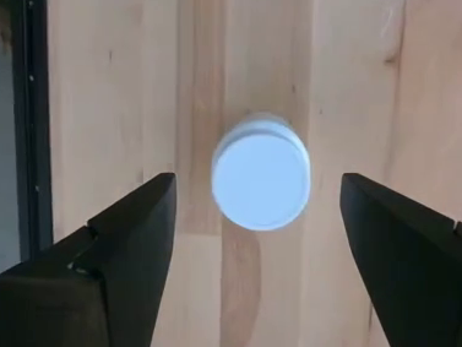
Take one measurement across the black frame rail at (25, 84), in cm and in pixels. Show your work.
Real span ≈ 1.8 cm
Edge pixels: (14, 85), (47, 84)
Span in the image = √((47 - 14)² + (85 - 84)²) = 33 px
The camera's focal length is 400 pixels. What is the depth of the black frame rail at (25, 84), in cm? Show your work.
Distance from the camera = focal length × real span / span in the image = 400 × 1.8 / 33 = 21.8 cm
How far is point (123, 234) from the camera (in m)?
0.070
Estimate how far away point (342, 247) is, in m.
0.213
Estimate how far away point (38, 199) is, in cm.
22.5
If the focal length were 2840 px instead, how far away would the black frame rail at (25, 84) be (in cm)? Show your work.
Distance from the camera = focal length × real span / span in the image = 2840 × 1.8 / 33 = 154.9 cm
